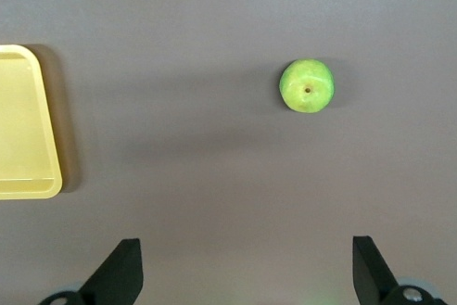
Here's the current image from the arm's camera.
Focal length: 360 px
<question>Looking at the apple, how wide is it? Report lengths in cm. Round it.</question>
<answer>It measures about 8 centimeters.</answer>
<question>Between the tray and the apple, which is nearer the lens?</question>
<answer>It's the apple.</answer>
